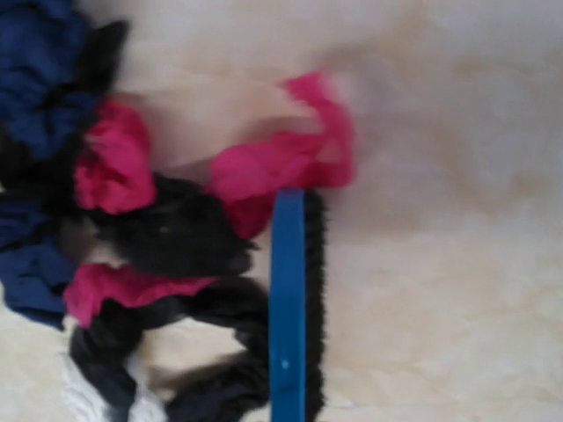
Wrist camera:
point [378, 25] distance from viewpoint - 16.4 cm
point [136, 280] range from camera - 16.4 cm
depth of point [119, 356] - 17.0 cm
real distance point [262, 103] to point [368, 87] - 4.1 cm
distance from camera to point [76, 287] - 16.1 cm
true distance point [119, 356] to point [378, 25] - 16.6 cm
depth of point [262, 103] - 16.6 cm
